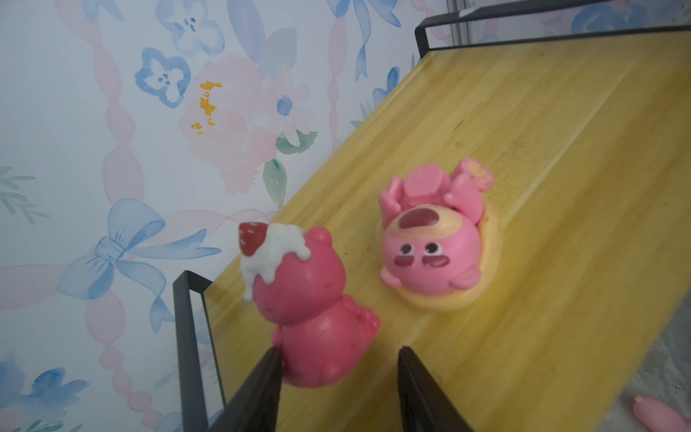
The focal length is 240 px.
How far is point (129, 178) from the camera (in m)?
0.32
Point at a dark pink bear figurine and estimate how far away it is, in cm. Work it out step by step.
Pixel: (291, 266)
Endpoints: (270, 224), (344, 375)
Size in pixels = sqrt((344 - 270)^2 + (375 - 224)^2) = 168 px
Physical size: about 5.5 cm
Depth = focal length * physical size / size in pixels = 240 * 5.5 / 168 = 7.9 cm
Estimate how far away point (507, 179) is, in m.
0.12
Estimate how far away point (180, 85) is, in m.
0.33
